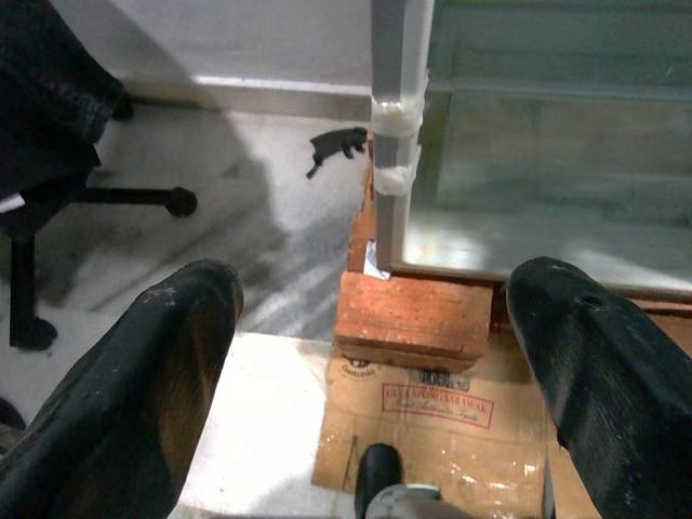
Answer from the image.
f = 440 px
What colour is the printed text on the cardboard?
The printed text in the box is red.
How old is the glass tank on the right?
I can't tell how old the tank is from a photo.
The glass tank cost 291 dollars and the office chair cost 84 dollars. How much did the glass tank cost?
The glass tank cost 291 dollars.
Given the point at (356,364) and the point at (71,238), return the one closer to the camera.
point at (356,364)
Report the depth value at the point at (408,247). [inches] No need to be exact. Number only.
22
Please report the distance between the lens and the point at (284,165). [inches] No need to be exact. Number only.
36
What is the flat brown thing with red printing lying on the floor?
A piece of cardboard
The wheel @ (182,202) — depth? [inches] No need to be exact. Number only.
34
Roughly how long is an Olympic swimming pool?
50 metres
